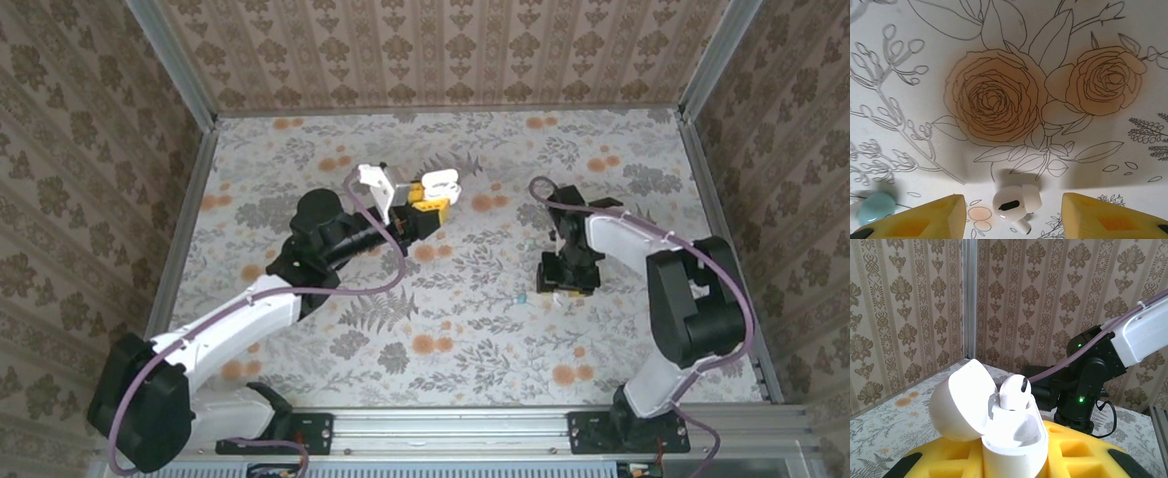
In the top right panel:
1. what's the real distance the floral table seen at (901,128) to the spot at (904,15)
45 millimeters.
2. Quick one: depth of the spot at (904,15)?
71 millimeters.
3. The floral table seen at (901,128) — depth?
91 millimeters.
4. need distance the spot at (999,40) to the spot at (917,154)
63 millimeters.
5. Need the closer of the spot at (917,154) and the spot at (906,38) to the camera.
The spot at (906,38).
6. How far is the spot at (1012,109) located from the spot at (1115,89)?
39 millimeters.
